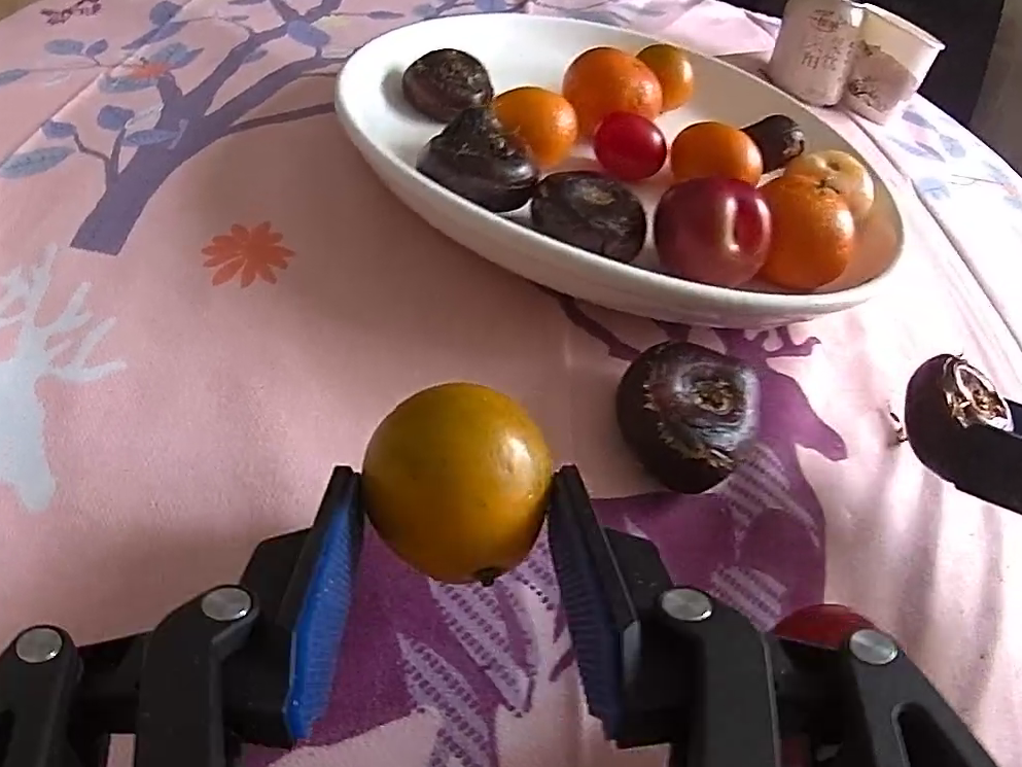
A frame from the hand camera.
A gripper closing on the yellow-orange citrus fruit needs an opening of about 35 mm.
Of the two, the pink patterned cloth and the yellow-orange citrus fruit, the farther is the pink patterned cloth.
